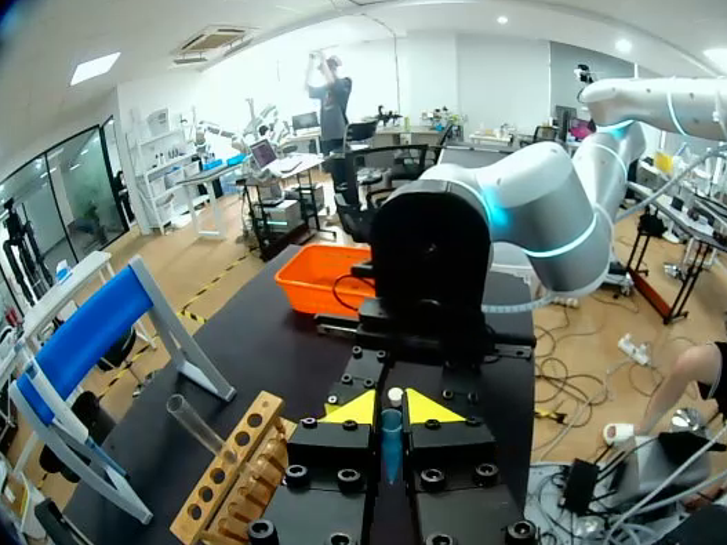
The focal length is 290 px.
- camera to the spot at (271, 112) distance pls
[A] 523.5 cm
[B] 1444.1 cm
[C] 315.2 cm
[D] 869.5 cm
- [C]
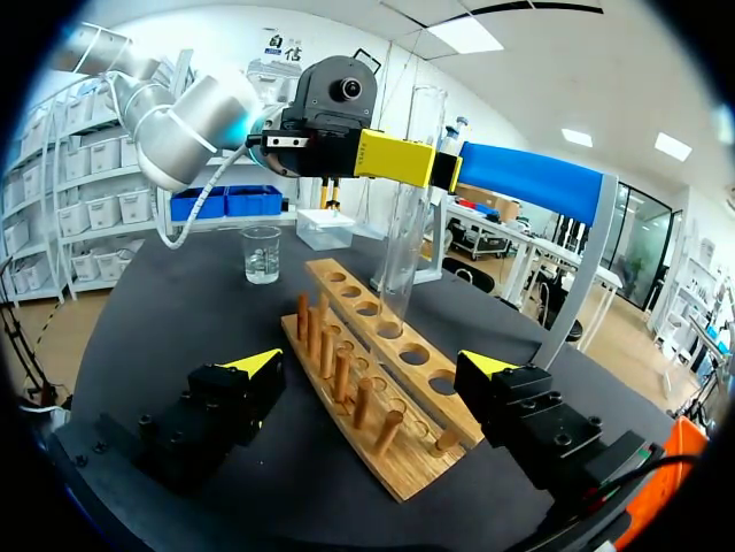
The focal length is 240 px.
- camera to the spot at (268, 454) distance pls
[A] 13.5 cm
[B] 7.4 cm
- [A]
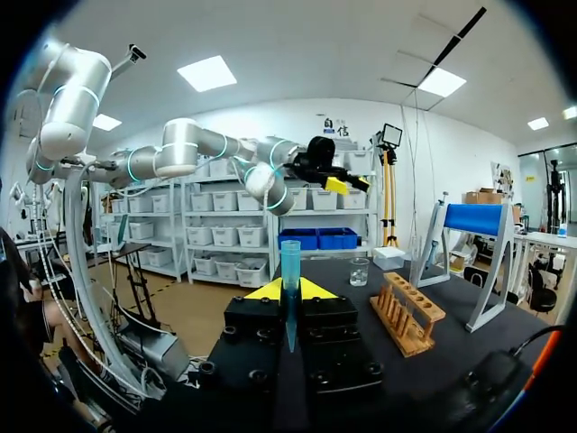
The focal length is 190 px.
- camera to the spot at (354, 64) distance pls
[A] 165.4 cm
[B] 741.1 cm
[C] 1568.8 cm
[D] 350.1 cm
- [A]
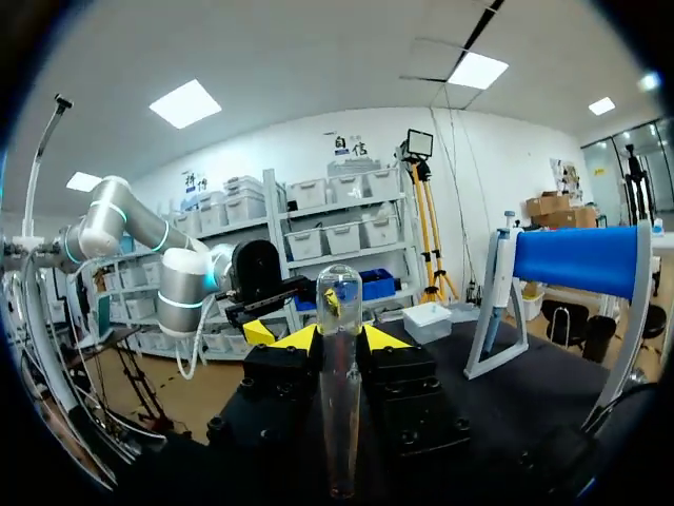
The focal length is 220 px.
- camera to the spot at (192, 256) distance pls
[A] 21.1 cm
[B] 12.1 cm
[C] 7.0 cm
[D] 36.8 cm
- [D]
